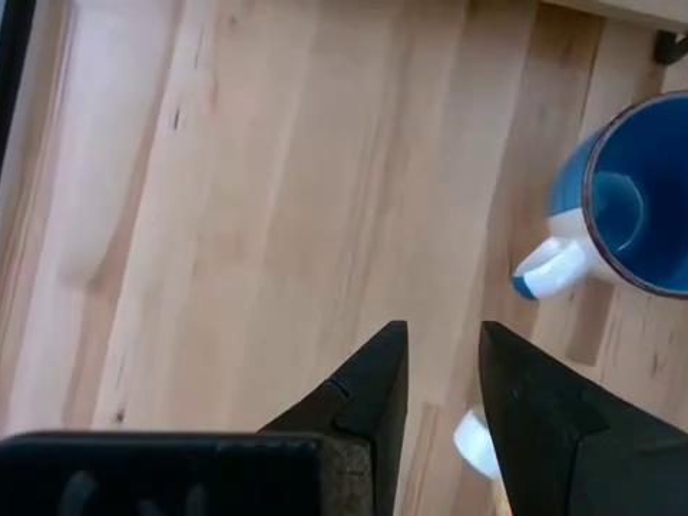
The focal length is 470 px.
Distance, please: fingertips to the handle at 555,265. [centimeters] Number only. 12.2
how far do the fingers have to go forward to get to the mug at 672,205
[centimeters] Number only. 15.8
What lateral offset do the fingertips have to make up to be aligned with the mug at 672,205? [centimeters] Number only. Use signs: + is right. +13.8
